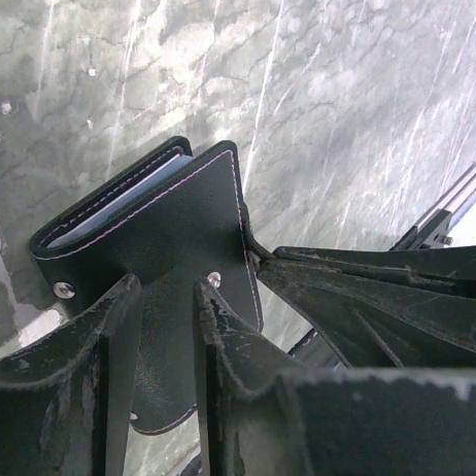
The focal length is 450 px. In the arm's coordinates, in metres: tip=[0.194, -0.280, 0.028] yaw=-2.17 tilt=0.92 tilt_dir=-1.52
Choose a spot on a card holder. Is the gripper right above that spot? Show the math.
Card holder: pixel (164, 233)
Spot straight below the gripper: (150, 276)
Error right in the image ≈ 0.006 m
Error up in the image ≈ 0.015 m
Image right, in the arm's axes = (cos(yaw), sin(yaw)) = (cos(-2.17), sin(-2.17)) = (-0.564, -0.826)
Image up, in the arm's axes = (-sin(yaw), cos(yaw)) = (0.826, -0.564)
Move = error right * image right + error up * image up = 0.006 * (-0.564, -0.826) + 0.015 * (0.826, -0.564) = (0.009, -0.013) m
New position = tip + move = (0.194, -0.280) + (0.009, -0.013) = (0.203, -0.293) m
Length of the move = sqrt(0.009^2 + (-0.013)^2) = 0.016 m
Lined up (within 0.02 m)? 0.016 < 0.02, so yes
